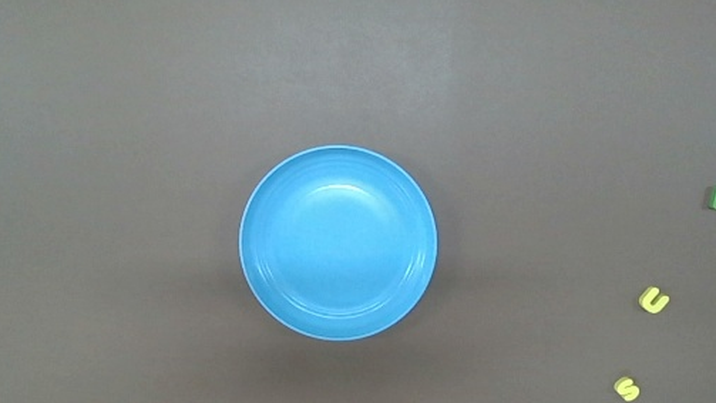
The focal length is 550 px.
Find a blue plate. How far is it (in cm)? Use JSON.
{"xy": [336, 225], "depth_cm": 56.8}
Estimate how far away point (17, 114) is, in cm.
55.8
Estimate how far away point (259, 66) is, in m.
0.54
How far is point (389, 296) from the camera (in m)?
0.58
